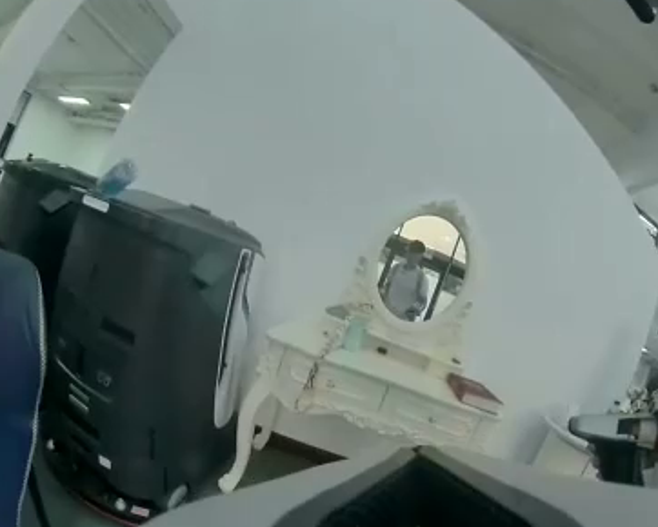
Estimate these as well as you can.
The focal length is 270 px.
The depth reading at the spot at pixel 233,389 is 1.14 meters.
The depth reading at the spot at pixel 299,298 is 1.41 meters.
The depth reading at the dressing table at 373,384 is 0.92 meters.
